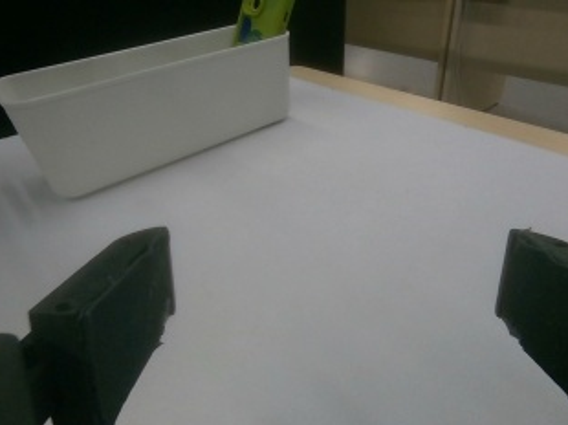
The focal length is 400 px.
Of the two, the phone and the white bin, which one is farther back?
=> The phone.
